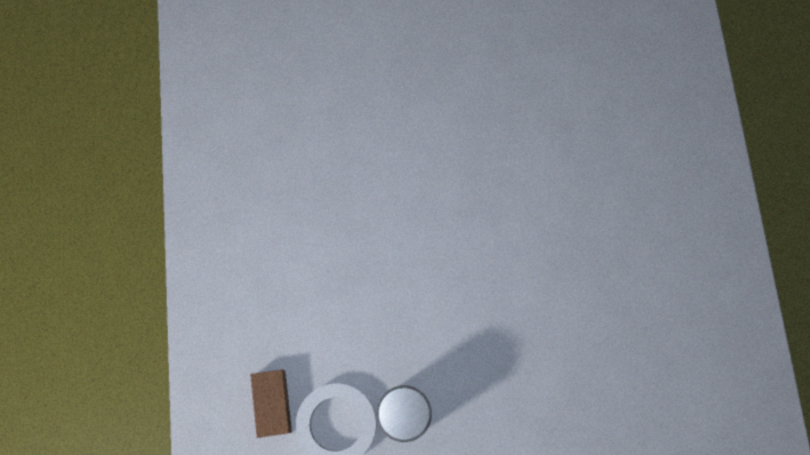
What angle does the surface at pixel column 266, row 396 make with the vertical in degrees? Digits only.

90

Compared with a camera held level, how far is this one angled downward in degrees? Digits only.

75

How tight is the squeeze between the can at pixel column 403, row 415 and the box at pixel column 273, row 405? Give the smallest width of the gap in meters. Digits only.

0.128

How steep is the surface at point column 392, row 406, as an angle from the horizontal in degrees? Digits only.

0

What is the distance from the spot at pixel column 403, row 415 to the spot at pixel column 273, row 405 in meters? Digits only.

0.201

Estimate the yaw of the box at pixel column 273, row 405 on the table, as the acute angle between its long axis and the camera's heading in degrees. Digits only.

10

